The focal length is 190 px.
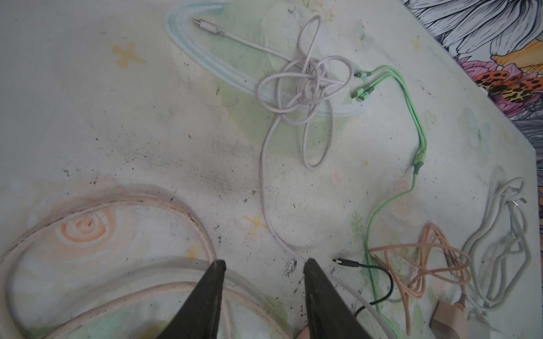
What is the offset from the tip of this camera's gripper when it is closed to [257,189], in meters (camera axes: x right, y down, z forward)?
(-0.007, -0.025, 0.105)

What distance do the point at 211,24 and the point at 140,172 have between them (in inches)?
6.06

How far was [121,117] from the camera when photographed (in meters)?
0.158

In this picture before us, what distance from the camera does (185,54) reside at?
185 mm

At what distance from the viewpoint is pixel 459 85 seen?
0.412 metres

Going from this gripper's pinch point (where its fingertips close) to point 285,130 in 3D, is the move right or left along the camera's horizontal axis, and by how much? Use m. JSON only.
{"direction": "right", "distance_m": 0.025}

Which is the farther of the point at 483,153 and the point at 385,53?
the point at 483,153

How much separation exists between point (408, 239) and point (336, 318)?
30.6 cm

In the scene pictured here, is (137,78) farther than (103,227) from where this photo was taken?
Yes

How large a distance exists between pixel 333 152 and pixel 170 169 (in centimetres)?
19.0

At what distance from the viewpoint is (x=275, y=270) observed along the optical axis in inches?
7.77

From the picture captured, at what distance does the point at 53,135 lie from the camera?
14.0 cm

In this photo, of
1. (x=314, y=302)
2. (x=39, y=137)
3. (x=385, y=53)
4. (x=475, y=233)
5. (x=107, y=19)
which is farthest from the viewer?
(x=475, y=233)

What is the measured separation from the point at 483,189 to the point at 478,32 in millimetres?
307

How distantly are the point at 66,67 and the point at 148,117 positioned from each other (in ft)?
0.212

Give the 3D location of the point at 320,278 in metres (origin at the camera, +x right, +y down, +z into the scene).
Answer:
(0.023, 0.044, 0.078)

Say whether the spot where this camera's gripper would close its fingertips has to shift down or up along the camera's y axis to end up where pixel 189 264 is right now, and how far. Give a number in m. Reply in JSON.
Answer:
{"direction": "down", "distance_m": 0.032}

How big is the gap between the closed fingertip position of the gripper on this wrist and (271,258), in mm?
112

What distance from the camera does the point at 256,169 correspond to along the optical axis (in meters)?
0.201

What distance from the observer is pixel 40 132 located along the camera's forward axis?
0.451ft

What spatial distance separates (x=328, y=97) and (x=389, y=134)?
14.8 centimetres

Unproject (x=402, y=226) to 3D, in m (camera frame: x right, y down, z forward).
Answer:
(0.207, 0.089, 0.286)

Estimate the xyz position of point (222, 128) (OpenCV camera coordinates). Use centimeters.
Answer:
(-4.2, -3.2, 19.2)

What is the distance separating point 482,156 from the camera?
41.8cm

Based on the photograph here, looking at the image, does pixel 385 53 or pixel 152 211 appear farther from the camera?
pixel 385 53

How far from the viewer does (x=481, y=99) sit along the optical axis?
1.474 ft

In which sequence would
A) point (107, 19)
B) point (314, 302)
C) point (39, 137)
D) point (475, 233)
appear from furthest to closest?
point (475, 233) > point (107, 19) > point (39, 137) > point (314, 302)
